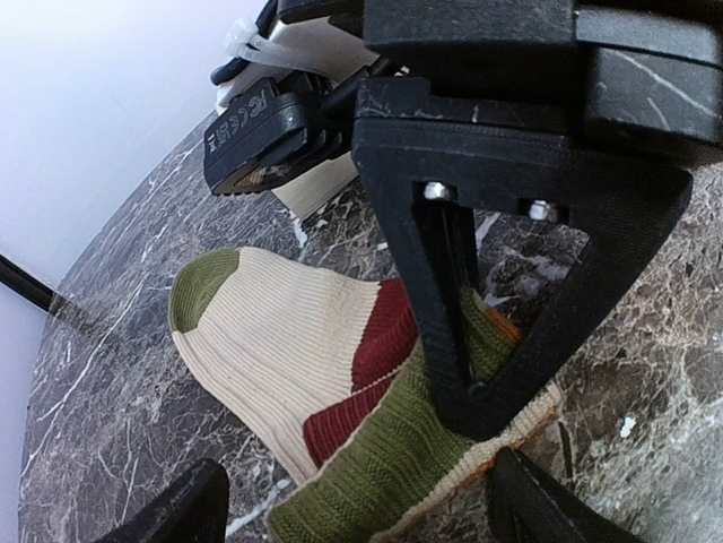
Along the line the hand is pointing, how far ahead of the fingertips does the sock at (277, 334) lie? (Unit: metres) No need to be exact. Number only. 0.09
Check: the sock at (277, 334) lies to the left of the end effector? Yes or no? yes
